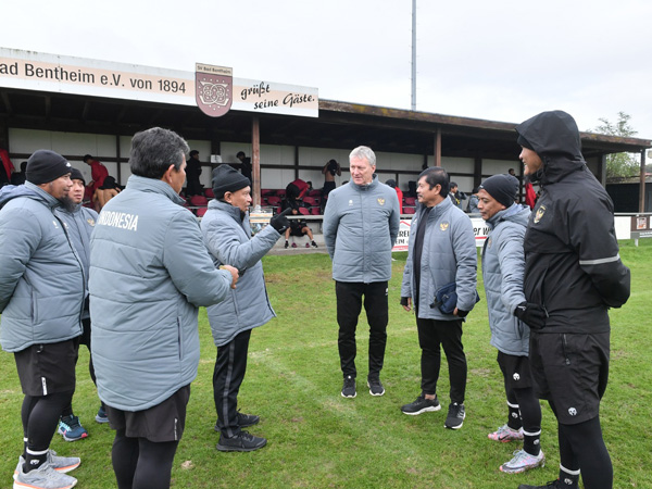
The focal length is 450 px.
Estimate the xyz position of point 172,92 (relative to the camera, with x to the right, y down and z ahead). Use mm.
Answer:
(-2876, -2835, 8391)

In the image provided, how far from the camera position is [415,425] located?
10.5ft

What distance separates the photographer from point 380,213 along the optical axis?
377cm

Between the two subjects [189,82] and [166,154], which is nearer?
[166,154]

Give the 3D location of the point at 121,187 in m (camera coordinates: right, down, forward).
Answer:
(-5.26, -1.46, 11.52)

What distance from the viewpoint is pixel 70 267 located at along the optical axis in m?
2.61

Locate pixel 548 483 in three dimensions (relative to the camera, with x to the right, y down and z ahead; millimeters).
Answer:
(1194, 1281, 2410)

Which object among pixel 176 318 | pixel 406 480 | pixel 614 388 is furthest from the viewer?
pixel 614 388

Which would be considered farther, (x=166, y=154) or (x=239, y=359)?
(x=239, y=359)

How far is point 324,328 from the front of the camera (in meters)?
5.81

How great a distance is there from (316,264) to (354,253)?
20.5 ft

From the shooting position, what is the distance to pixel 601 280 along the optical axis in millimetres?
1840

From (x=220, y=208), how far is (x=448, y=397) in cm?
238

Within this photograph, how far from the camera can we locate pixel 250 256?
2662 mm

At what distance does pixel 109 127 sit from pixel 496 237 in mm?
12090

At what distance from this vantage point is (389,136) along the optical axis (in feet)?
48.1

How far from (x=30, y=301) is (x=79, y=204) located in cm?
96

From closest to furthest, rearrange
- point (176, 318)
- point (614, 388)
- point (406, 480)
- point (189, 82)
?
point (176, 318)
point (406, 480)
point (614, 388)
point (189, 82)

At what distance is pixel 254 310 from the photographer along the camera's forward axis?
2916 mm

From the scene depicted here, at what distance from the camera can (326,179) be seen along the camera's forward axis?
14.0m

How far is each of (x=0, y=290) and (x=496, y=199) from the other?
279 centimetres

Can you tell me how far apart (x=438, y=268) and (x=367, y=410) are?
4.00 ft
